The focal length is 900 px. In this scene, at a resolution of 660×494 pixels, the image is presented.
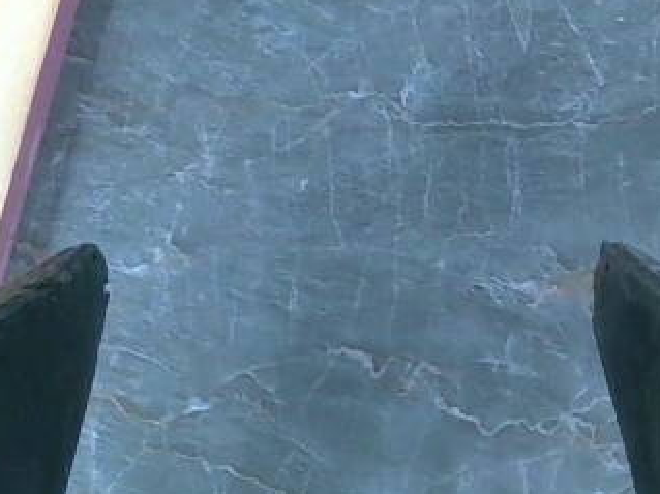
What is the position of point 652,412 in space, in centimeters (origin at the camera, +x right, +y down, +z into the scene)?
(4.4, 2.2, 12.2)

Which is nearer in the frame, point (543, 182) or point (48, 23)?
point (48, 23)

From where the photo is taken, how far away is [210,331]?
0.233 meters

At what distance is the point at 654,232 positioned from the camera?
0.243 metres

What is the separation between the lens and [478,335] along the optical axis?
0.786 feet

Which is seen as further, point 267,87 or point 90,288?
point 267,87

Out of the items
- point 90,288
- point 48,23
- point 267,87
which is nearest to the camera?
point 90,288

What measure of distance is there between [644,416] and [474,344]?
0.377 ft

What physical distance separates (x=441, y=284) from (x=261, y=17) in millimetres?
85

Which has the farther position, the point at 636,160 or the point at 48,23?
the point at 636,160

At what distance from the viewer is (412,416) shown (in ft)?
0.784

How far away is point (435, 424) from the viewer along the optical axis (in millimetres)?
240

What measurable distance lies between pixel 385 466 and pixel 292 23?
118 millimetres

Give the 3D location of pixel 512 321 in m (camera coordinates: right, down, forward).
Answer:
(0.049, 0.019, 0.240)

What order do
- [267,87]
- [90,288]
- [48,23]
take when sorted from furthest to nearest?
[267,87] > [48,23] > [90,288]

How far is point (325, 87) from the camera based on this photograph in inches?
9.16

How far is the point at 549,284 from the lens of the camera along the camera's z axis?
9.48 inches

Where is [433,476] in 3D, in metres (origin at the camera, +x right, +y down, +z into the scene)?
(0.027, 0.060, 0.241)

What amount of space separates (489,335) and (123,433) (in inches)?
3.84

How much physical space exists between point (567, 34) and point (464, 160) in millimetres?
45

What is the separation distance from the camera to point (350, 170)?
0.234 m

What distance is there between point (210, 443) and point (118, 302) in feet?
0.140

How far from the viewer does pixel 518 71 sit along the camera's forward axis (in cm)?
23.7
